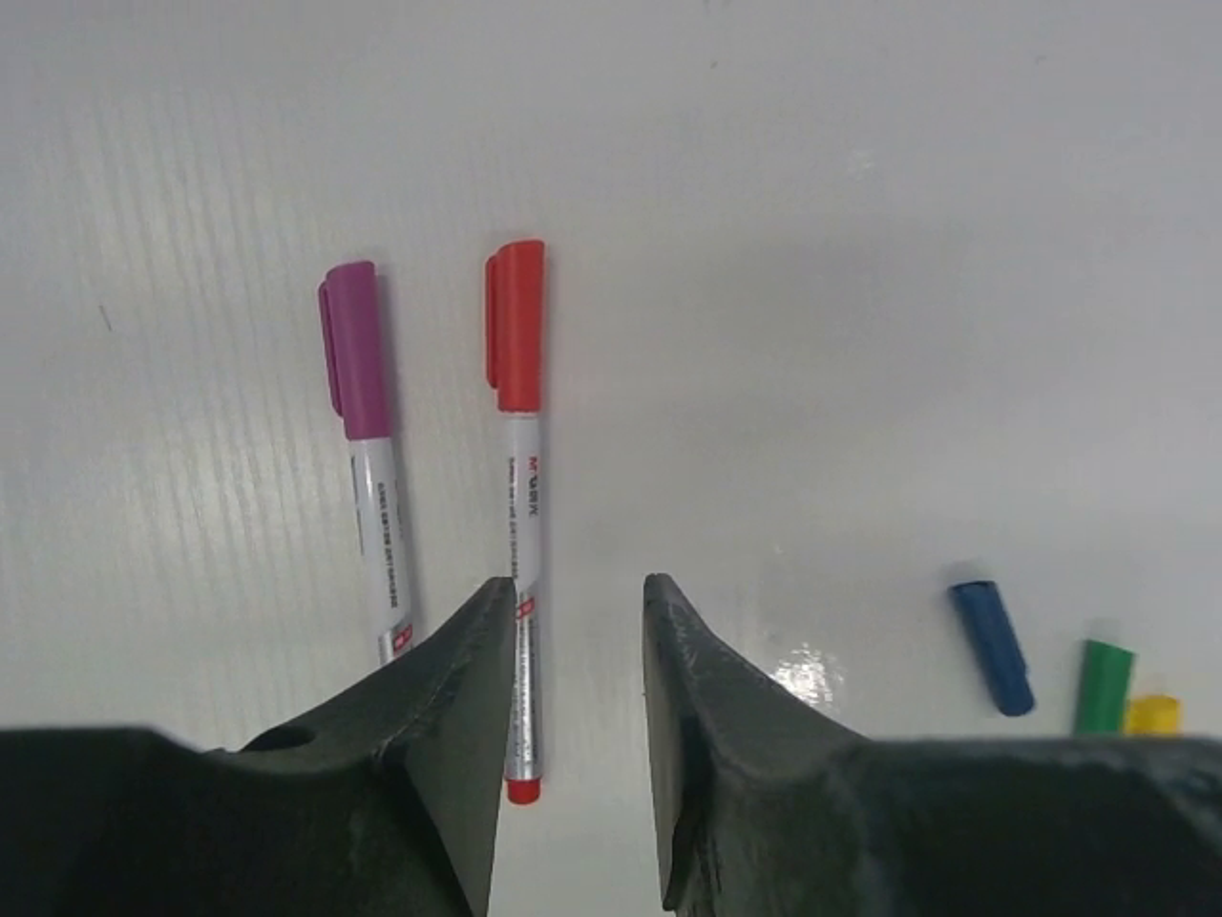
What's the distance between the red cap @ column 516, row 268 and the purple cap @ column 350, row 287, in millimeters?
About 39 mm apart.

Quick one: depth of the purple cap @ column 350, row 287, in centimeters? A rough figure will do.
I'd say 17 cm.

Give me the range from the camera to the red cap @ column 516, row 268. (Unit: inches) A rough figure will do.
That's 7 in.

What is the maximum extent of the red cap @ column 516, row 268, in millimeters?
It's about 41 mm long.

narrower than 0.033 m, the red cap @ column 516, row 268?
yes

